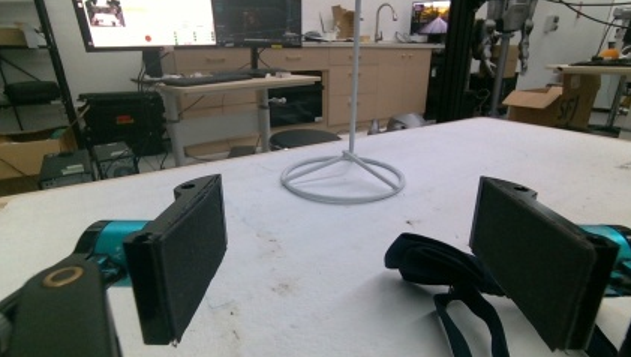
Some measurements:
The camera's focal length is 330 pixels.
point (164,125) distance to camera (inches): 97.7
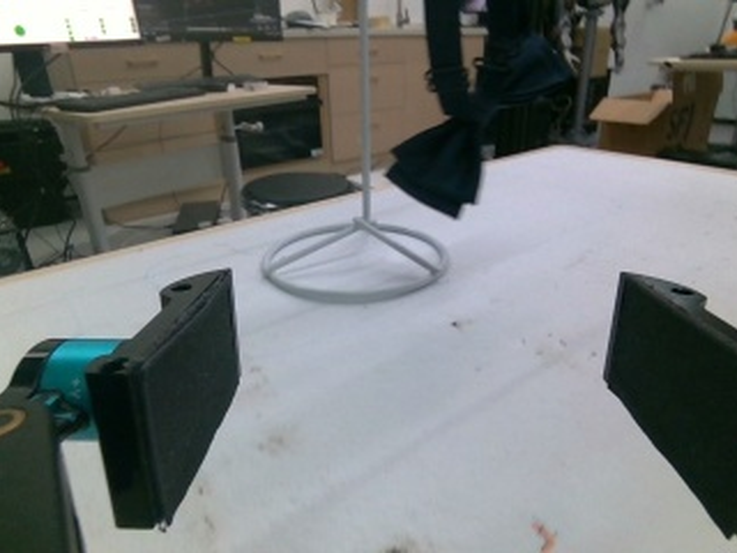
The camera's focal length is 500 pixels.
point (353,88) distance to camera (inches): 114.9
